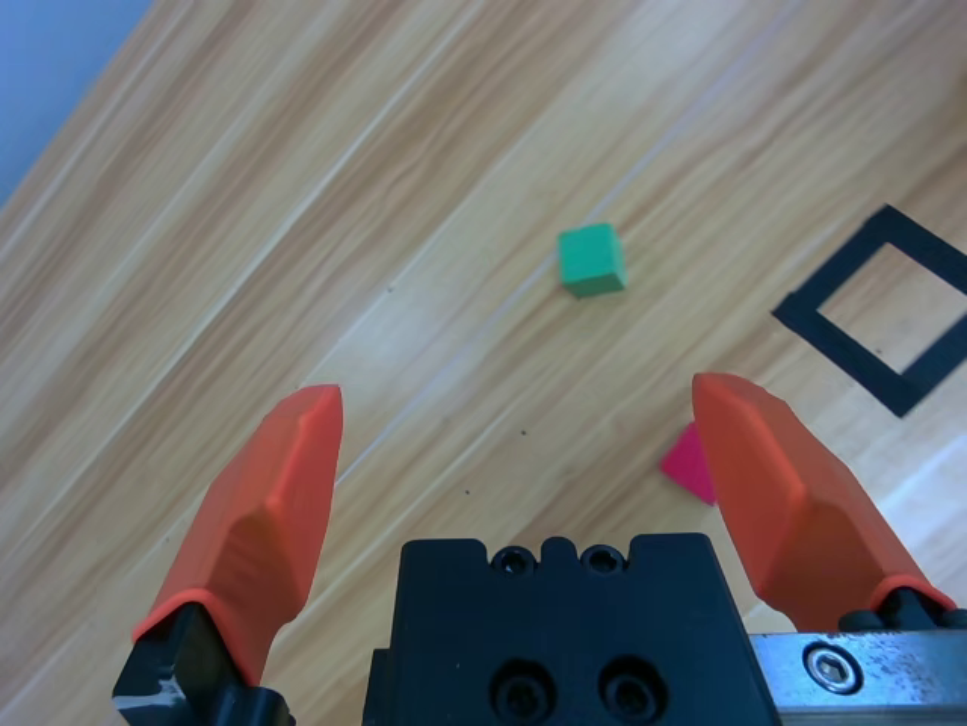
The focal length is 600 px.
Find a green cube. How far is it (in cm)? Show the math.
Position in the image: (590, 259)
Edge pixels: (584, 227), (597, 294)
Size in the image = sqrt((597 - 584)^2 + (294 - 227)^2) = 68 px
Actual size ≈ 5.1 cm
Distance from the camera = focal length * actual size / size in the image = 600 * 5.1 / 68 = 45.0 cm
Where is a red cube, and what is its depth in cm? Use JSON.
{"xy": [688, 463], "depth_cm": 37.9}
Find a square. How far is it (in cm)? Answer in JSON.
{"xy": [892, 377], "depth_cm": 37.6}
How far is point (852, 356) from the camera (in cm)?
38.7
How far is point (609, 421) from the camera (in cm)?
44.6
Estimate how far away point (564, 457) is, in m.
0.455
